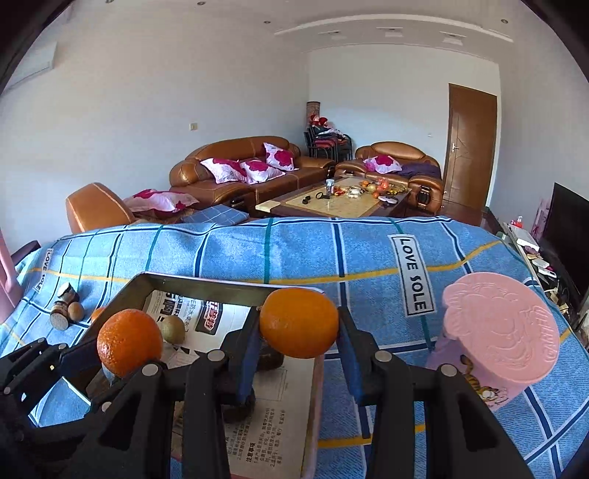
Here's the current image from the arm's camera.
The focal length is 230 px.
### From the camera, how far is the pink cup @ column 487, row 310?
Around 10.4 centimeters

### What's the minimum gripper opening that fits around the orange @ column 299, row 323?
Around 3.7 centimeters

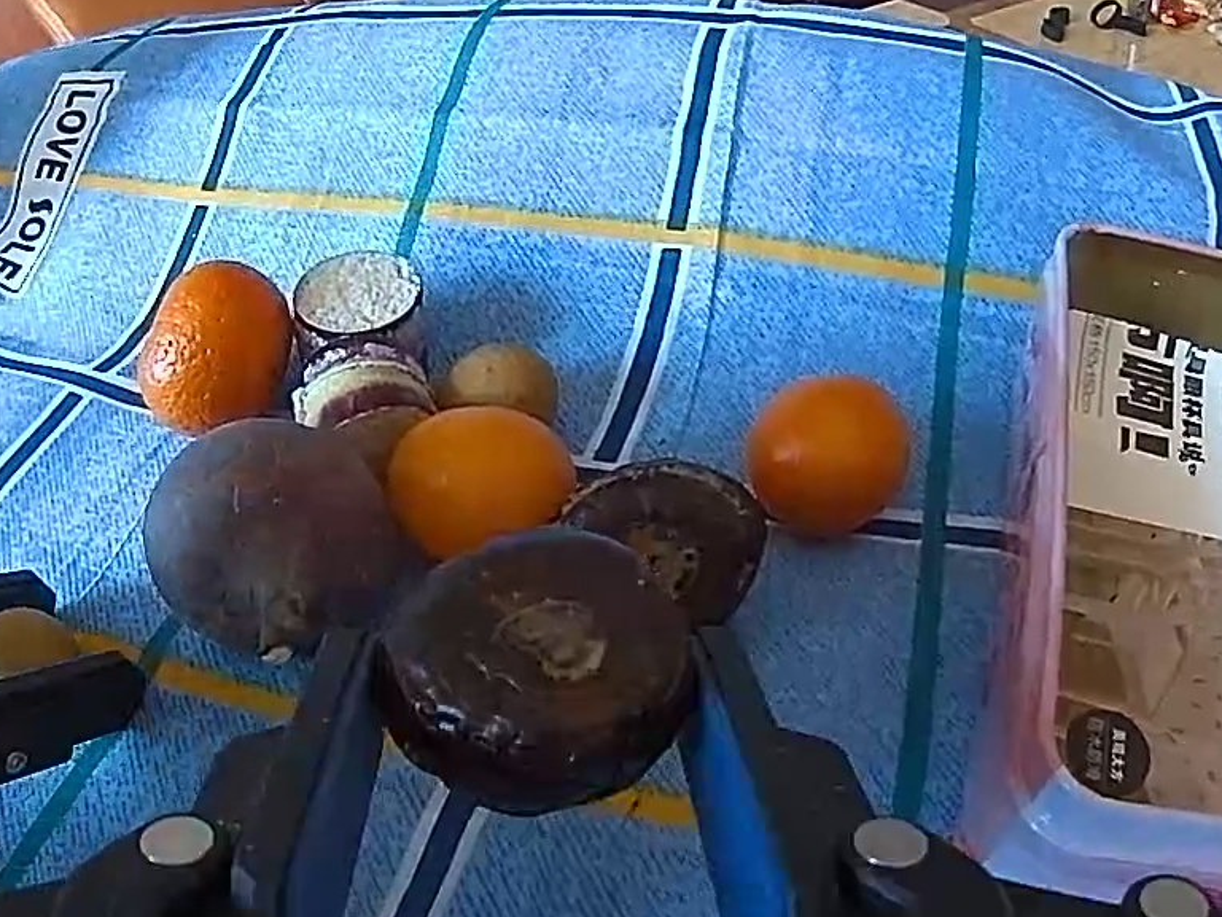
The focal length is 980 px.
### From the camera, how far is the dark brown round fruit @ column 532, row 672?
Around 10.6 centimeters

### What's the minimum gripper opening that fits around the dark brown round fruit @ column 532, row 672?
Around 3.5 centimeters

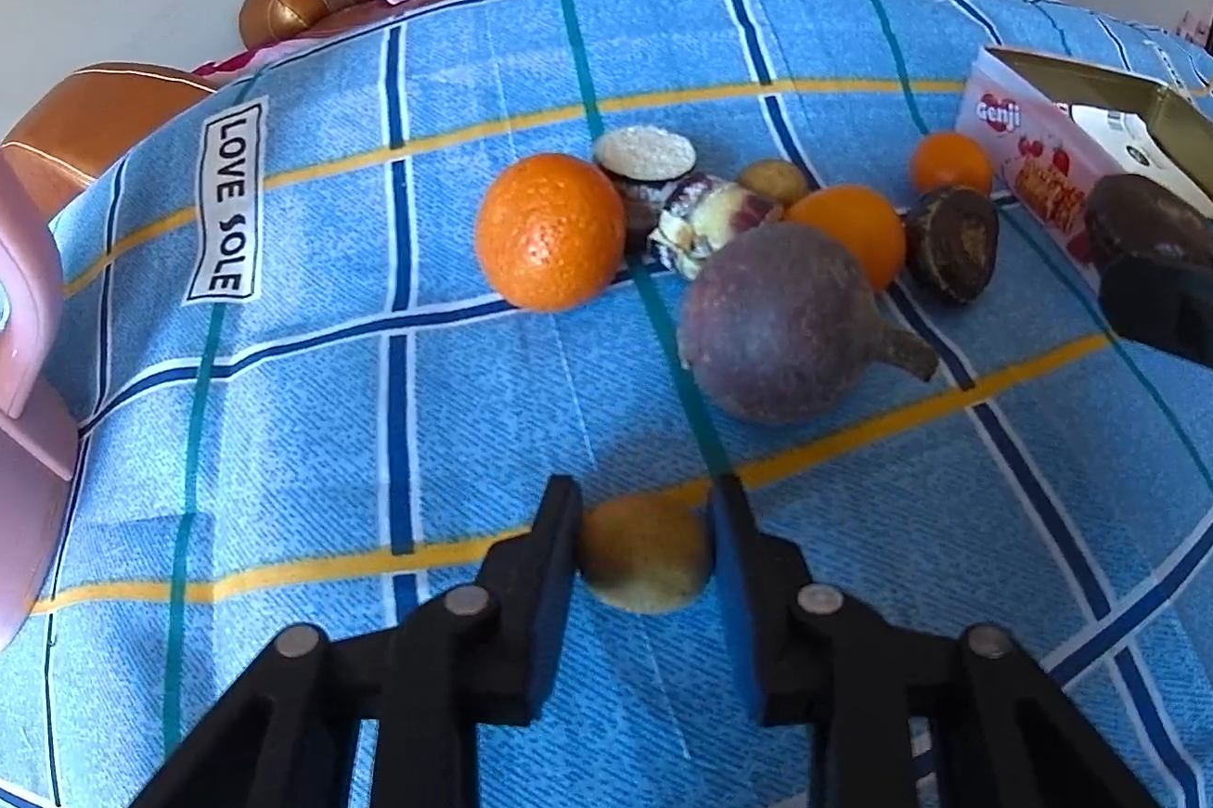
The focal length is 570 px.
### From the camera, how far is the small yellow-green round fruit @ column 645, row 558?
Around 10.1 centimeters

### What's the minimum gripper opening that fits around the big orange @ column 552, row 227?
Around 4.3 centimeters

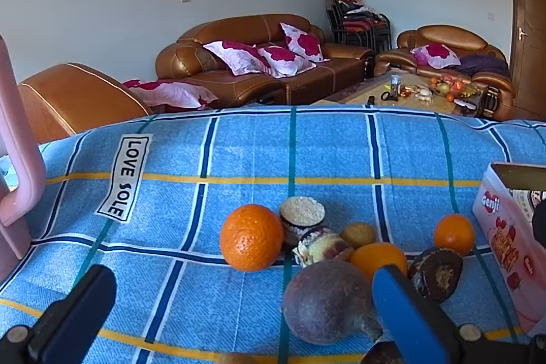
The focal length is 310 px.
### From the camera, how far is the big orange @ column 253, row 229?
Around 19.6 centimeters

